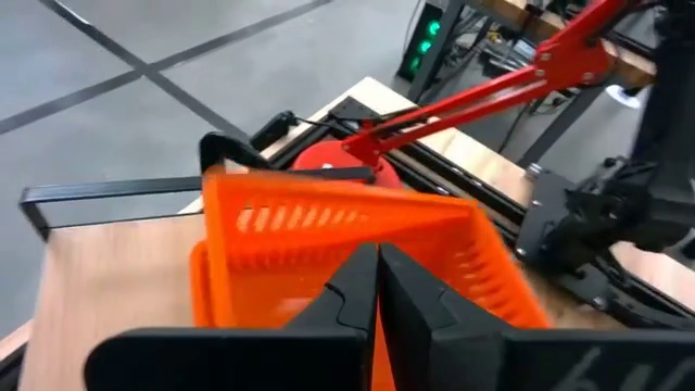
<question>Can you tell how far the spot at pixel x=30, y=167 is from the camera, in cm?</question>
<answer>Estimated at 127.9 cm.</answer>
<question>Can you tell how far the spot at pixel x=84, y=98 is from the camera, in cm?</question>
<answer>Estimated at 155.0 cm.</answer>
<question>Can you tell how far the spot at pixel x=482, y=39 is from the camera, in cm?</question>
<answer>Estimated at 230.6 cm.</answer>
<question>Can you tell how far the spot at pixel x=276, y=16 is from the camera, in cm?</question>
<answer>Estimated at 241.1 cm.</answer>
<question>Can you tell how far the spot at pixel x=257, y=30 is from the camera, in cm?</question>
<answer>Estimated at 224.8 cm.</answer>
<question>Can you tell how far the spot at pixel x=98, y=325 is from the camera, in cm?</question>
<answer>Estimated at 17.9 cm.</answer>
